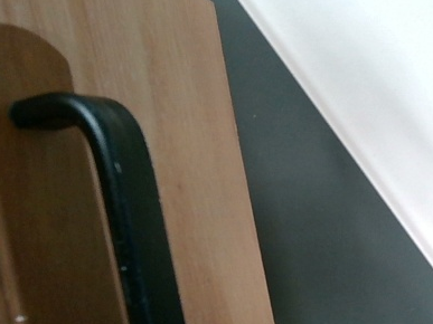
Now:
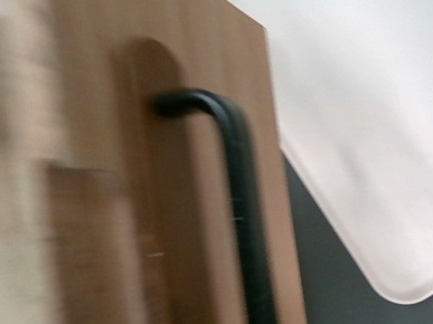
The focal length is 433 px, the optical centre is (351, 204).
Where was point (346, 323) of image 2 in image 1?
[410, 322]
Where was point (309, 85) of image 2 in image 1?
[358, 49]
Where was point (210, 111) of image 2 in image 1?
moved
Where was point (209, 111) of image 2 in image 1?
moved
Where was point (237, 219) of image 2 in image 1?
moved
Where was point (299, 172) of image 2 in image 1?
[350, 152]
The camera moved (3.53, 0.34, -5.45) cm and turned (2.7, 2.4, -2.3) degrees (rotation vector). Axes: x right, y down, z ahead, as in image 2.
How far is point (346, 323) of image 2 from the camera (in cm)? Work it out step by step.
Same point in image 1: (410, 322)
Lens distortion: small
Corrected for the turn = (410, 322) rotated by (-2.7, -2.4, 2.3) degrees = (387, 346)
Parallax in x = 387 - 346 = 41 px
Pixels from centre = 387 - 351 = 36 px
Depth = (focal length * move right - pixels from centre * move ahead) / parallax = (433 * 3.53 - 36 * (-5.45)) / 41 = (1528.49 - (-196.2)) / 41 = 1724.69 / 41 = 42.1 cm
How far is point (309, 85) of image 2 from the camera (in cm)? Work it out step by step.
Same point in image 1: (358, 49)
Lens distortion: small
Corrected for the turn = (358, 49) rotated by (-2.7, -2.4, 2.3) degrees = (346, 72)
Parallax in x = 346 - 309 = 37 px
Pixels from centre = 346 - 351 = -5 px
Depth = (focal length * move right - pixels from centre * move ahead) / parallax = (433 * 3.53 - (-5) * (-5.45)) / 37 = (1528.49 - 27.25) / 37 = 1501.24 / 37 = 40.6 cm
